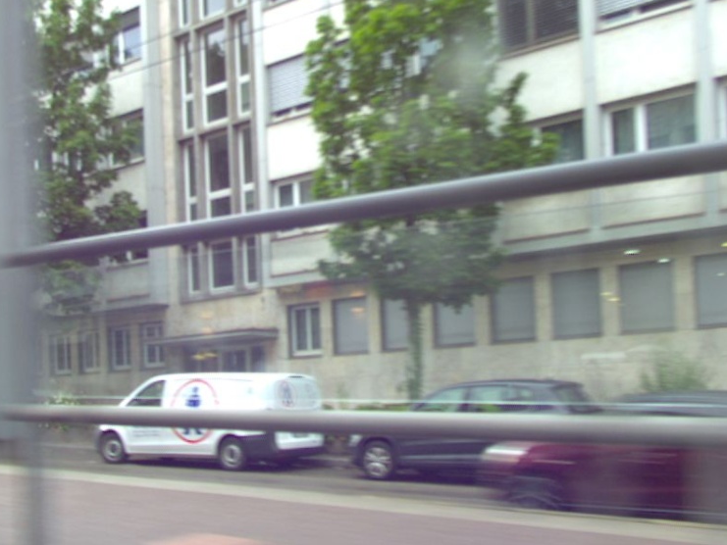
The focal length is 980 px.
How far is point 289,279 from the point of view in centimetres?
200

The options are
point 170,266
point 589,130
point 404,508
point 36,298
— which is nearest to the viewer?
point 589,130

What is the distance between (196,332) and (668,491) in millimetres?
9417

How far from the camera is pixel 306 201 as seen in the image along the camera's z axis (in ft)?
6.75

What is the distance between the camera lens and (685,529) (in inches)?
379

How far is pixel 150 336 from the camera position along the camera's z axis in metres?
2.24

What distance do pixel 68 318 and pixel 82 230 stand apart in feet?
1.13

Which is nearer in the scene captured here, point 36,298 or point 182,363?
point 182,363

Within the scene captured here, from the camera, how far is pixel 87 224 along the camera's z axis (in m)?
2.36

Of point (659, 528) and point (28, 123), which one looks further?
point (659, 528)

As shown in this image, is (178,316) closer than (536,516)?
Yes

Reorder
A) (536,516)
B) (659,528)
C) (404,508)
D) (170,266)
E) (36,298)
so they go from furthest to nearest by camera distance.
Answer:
1. (404,508)
2. (536,516)
3. (659,528)
4. (36,298)
5. (170,266)

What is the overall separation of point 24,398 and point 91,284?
0.34m

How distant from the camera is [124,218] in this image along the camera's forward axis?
88.6 inches

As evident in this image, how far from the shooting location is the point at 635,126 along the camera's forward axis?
164 centimetres

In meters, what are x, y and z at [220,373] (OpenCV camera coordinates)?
(-0.33, 0.22, 2.19)

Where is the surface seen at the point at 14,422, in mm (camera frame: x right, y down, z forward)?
(-985, 408, 2642)

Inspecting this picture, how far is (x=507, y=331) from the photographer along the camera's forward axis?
5.57 ft

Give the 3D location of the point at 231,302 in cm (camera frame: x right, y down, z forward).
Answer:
(-29, 6, 211)

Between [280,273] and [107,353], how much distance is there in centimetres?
57

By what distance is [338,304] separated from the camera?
1979 mm

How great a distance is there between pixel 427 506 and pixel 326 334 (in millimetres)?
9662

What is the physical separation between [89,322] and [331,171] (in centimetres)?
84
